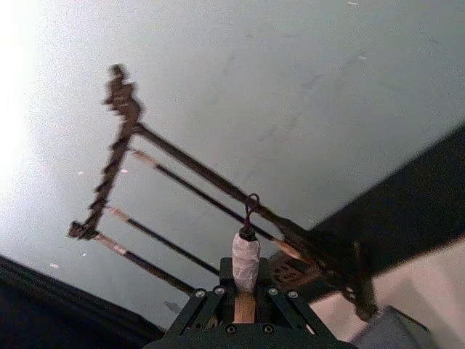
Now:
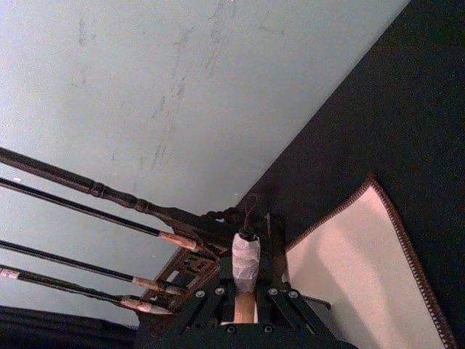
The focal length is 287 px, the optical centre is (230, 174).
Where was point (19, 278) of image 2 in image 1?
[126, 254]
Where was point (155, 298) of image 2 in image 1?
hidden
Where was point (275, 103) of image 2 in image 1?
[373, 146]
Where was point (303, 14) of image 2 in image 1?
[421, 78]
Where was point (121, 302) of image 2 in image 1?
hidden
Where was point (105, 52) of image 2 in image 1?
[241, 82]
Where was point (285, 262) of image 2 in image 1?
[371, 288]
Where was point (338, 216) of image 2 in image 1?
[437, 255]
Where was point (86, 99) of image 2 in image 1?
[210, 116]
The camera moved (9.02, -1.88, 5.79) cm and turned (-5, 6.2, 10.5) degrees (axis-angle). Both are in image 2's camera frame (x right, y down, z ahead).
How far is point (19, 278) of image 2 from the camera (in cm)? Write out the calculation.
Match in image 1: (126, 254)
Lens distortion: small
With the camera's turn undone = (126, 254) rotated by (5, -6.2, -10.5) degrees = (107, 251)
Disparity in x = 107 - 19 = 88 px
Pixels from centre = 107 - 230 = -123 px
Depth = (focal length * move right - pixels from centre * move ahead) / disparity = (287 * 9.02 - (-123) * 5.79) / 88 = (2588.74 - (-712.17)) / 88 = 3300.91 / 88 = 37.5 cm
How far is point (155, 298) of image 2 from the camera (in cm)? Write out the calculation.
Match in image 1: hidden, so can't triangulate
Depth by eye: about 42.7 cm
